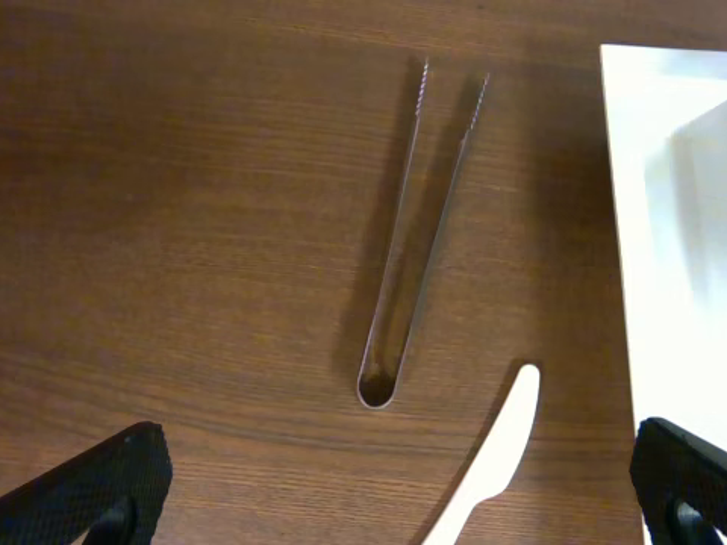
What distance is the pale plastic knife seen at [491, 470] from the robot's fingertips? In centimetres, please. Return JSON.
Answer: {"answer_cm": 20.0}
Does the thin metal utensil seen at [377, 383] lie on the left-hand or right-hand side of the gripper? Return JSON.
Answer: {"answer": "left"}
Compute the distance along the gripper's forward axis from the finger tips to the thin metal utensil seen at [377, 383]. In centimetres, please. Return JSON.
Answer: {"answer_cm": 15.8}
